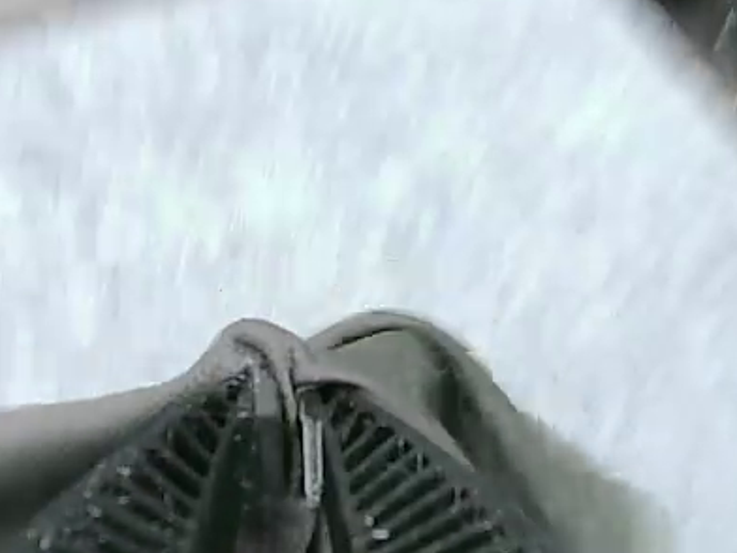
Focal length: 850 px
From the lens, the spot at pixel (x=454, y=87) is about 31.5 cm away.
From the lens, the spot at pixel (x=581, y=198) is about 30.4 cm away.
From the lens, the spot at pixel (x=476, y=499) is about 9.9 cm away.
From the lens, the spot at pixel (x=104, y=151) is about 27.5 cm away.
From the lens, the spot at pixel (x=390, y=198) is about 28.9 cm away.
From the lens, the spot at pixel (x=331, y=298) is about 26.8 cm away.
